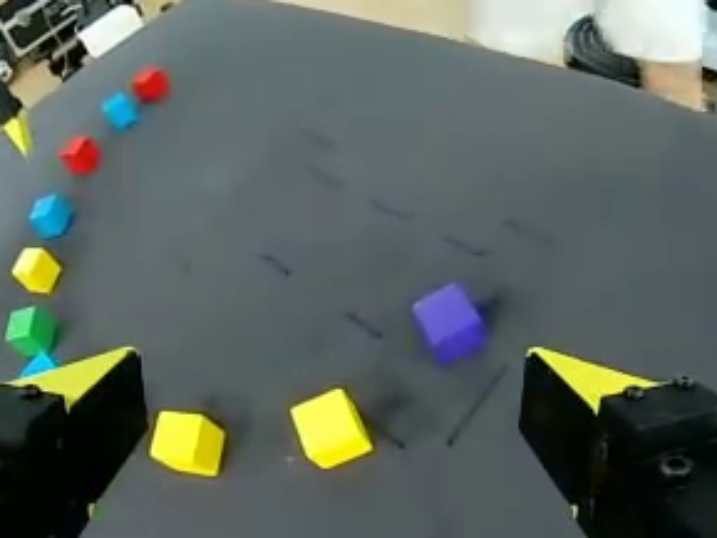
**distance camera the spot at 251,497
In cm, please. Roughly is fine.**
28 centimeters.

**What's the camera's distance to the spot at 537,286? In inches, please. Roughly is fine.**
It's 12 inches away.

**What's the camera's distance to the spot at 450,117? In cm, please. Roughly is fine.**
Somewhere near 43 centimeters.

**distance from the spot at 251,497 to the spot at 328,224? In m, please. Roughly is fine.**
Looks like 0.21 meters.

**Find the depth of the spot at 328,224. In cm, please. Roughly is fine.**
I'd say 39 centimeters.

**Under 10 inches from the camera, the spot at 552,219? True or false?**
false

